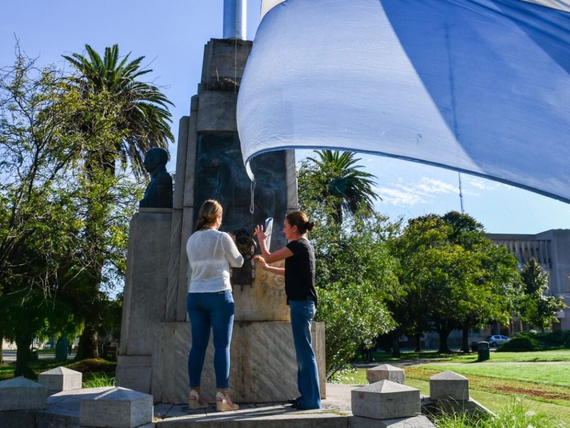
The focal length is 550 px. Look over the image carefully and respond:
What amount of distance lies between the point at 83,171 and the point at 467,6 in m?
15.4

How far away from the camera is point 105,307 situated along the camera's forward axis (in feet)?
73.0

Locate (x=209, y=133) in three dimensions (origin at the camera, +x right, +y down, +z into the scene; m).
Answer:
(-1.00, -1.07, 7.31)

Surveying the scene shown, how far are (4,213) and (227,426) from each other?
1521cm

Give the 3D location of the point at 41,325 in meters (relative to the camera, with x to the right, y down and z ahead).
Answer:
(-8.91, 4.07, 20.06)

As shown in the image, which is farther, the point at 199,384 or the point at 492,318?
the point at 492,318

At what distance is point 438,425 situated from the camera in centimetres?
554

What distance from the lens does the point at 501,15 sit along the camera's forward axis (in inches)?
169

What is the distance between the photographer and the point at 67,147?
53.0 ft

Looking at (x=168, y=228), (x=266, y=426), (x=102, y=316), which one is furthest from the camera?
(x=102, y=316)

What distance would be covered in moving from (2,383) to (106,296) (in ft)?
52.4

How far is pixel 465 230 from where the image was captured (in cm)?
5763

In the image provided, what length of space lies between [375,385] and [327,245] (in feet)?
70.5

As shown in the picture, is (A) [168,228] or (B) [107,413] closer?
(B) [107,413]

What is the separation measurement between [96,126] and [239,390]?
42.4 feet

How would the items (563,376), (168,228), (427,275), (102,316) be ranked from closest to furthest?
(168,228)
(563,376)
(102,316)
(427,275)

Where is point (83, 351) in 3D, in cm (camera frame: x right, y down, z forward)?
(-1052, 715, 2866)

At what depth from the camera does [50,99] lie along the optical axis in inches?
627

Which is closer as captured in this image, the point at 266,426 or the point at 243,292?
the point at 266,426

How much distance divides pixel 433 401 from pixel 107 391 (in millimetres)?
4167

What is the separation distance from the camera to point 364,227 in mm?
28634

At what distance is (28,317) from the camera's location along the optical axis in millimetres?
19742

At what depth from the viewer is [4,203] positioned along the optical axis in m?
17.4
